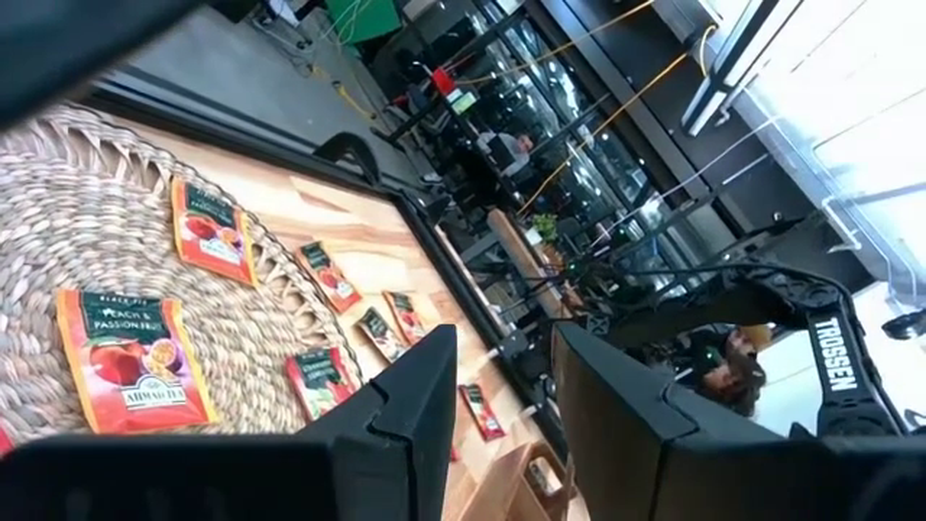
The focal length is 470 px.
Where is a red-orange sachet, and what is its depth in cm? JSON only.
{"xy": [139, 382], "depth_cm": 22.2}
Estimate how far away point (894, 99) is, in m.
2.75
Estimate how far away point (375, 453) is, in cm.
4.6
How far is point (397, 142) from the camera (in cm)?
386.9
